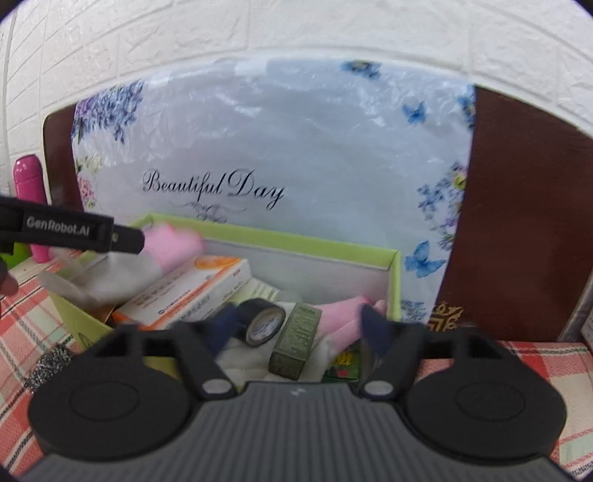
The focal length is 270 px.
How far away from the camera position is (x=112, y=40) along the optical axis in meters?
0.23

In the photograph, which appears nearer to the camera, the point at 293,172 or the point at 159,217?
the point at 293,172

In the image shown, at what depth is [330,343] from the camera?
19.0 centimetres

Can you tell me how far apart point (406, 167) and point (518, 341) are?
25.2 centimetres

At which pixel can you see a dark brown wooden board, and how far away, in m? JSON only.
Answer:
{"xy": [519, 208], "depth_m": 0.184}

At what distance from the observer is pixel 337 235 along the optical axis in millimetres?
242

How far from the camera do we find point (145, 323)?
162 millimetres

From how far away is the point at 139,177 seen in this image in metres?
0.28

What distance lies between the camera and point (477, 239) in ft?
0.68

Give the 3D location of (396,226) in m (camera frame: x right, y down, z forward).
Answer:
(0.084, -0.012, 0.225)

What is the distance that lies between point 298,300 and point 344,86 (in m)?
0.20

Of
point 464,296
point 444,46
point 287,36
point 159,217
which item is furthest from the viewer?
point 159,217

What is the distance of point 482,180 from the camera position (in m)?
0.19

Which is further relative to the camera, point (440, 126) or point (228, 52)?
point (228, 52)

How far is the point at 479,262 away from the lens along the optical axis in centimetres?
21.6

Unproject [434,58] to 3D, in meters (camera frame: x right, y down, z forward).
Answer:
(0.117, -0.154, 0.175)

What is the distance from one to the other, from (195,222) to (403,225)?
0.20 m

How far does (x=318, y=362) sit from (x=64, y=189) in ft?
1.57
